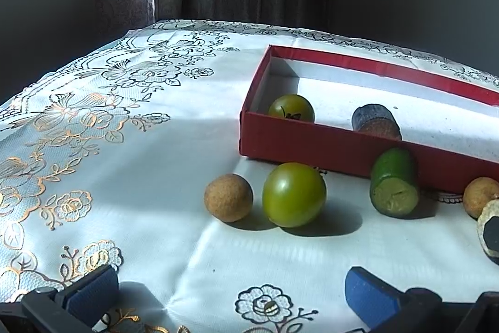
<question>If the dark green fruit at column 394, row 187 should be pushed toward the green tomato at column 293, row 193, do the fingers go on its left or right side in the camera image?</question>
<answer>Right</answer>
<question>Which direction should the small round brown fruit at column 230, row 197 be nudged, left or right, to bring it sideways toward the dark green fruit at column 394, row 187 in the picture?</question>
<answer>Right</answer>
